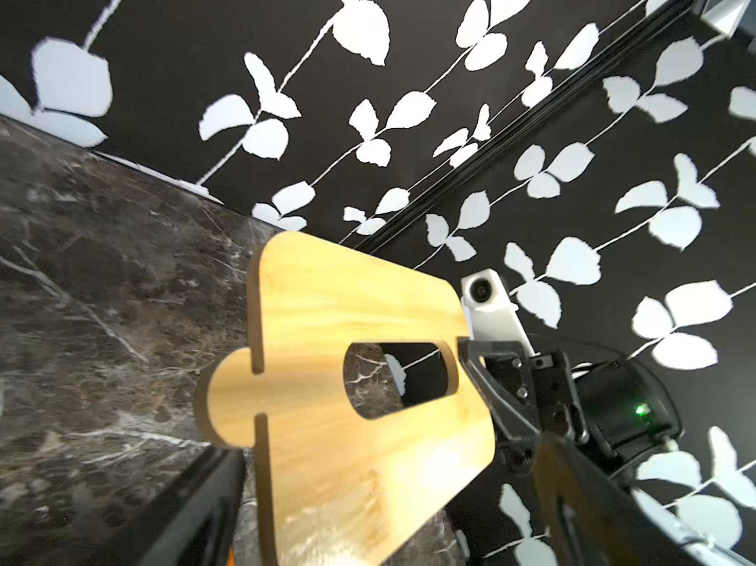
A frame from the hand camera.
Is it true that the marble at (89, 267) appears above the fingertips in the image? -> Yes.
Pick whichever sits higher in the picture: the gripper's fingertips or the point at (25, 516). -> The gripper's fingertips.
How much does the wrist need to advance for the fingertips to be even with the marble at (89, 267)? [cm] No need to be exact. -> 26 cm forward.
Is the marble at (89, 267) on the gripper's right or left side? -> left
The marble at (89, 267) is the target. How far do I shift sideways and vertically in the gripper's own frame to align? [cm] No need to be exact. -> 33 cm left, 7 cm down.
